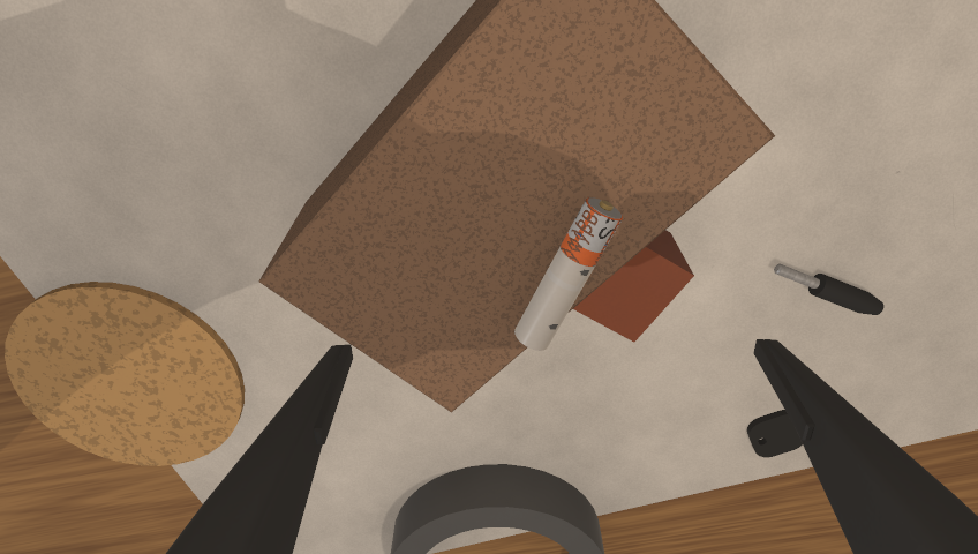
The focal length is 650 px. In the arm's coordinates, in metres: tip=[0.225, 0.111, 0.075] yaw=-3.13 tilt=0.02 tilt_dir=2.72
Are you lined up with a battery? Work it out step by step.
Battery: pixel (568, 272)
Going straight down, the gripper lands at: (545, 307)
Error right in the picture ≈ 0.005 m
Error up in the picture ≈ 0.010 m
Picture right, in the arm's axes = (cos(yaw), sin(yaw)) = (cos(-3.13), sin(-3.13)) = (-1.000, -0.012)
Picture up, in the arm's axes = (-sin(yaw), cos(yaw)) = (0.012, -1.000)
Move = error right × picture right + error up × picture up = 0.005 × (-1.000, -0.012) + 0.010 × (0.012, -1.000) = (-0.005, -0.010) m
New position = tip + move = (0.225, 0.111) + (-0.005, -0.010) = (0.220, 0.101) m
Distance to move = √((-0.005)² + (-0.010)²) = 0.011 m
Lined up (within 0.02 m)? 0.011 < 0.02, so yes
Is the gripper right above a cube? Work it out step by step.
Cube: pixel (639, 289)
Going straight down, the gripper lands at: (545, 307)
Error right in the picture ≈ 0.034 m
Error up in the picture ≈ -0.017 m, after correcting for the viewing angle (in raw pixels, the point is above the landing spot)
Picture right, in the arm's axes = (cos(yaw), sin(yaw)) = (cos(-3.13), sin(-3.13)) = (-1.000, -0.012)
Picture up, in the arm's axes = (-sin(yaw), cos(yaw)) = (0.012, -1.000)
Move = error right × picture right + error up × picture up = 0.034 × (-1.000, -0.012) + (-0.017) × (0.012, -1.000) = (-0.034, 0.017) m
New position = tip + move = (0.225, 0.111) + (-0.034, 0.017) = (0.191, 0.128) m
Distance to move = √((-0.034)² + 0.017²) = 0.038 m
Lined up (within 0.02 m)? 0.038 ≥ 0.02, so no
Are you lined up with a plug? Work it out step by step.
Plug: pixel (834, 291)
Going straight down, the gripper lands at: (545, 307)
Error right in the picture ≈ 0.112 m
Error up in the picture ≈ -0.034 m, after correcting for the viewing angle (in raw pixels, the point is above the landing spot)
Picture right, in the arm's axes = (cos(yaw), sin(yaw)) = (cos(-3.13), sin(-3.13)) = (-1.000, -0.012)
Picture up, in the arm's axes = (-sin(yaw), cos(yaw)) = (0.012, -1.000)
Move = error right × picture right + error up × picture up = 0.112 × (-1.000, -0.012) + (-0.034) × (0.012, -1.000) = (-0.112, 0.033) m
New position = tip + move = (0.225, 0.111) + (-0.112, 0.033) = (0.113, 0.144) m
Distance to move = √((-0.112)² + 0.033²) = 0.117 m
Lined up (within 0.02 m)? 0.117 ≥ 0.02, so no
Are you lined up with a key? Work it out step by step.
Key: pixel (773, 434)
Going straight down, the gripper lands at: (545, 307)
Error right in the picture ≈ 0.106 m
Error up in the picture ≈ -0.110 m
Picture right, in the arm's axes = (cos(yaw), sin(yaw)) = (cos(-3.13), sin(-3.13)) = (-1.000, -0.012)
Picture up, in the arm's axes = (-sin(yaw), cos(yaw)) = (0.012, -1.000)
Move = error right × picture right + error up × picture up = 0.106 × (-1.000, -0.012) + (-0.110) × (0.012, -1.000) = (-0.107, 0.109) m
New position = tip + move = (0.225, 0.111) + (-0.107, 0.109) = (0.118, 0.220) m
Distance to move = √((-0.107)² + 0.109²) = 0.153 m
Lined up (within 0.02 m)? 0.153 ≥ 0.02, so no
